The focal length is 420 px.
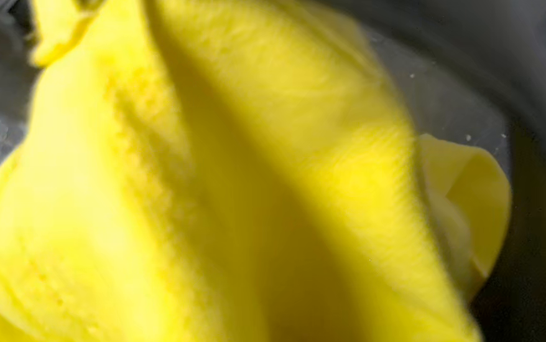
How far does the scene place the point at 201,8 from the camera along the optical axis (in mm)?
59

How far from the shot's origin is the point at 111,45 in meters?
0.060

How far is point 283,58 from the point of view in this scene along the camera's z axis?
64 millimetres

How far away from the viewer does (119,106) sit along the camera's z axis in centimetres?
6.0

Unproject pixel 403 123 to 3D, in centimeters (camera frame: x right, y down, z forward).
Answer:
(2.1, -0.7, 7.1)

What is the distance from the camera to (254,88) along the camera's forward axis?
66 millimetres

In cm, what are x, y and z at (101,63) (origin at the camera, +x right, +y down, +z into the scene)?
(-2.6, -1.5, 6.0)

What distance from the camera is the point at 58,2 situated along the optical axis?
62 millimetres

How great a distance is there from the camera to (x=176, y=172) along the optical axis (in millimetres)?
61

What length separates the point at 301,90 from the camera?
67mm

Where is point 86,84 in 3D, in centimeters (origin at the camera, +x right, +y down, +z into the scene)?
(-2.9, -1.2, 6.0)

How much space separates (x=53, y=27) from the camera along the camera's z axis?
0.063 meters
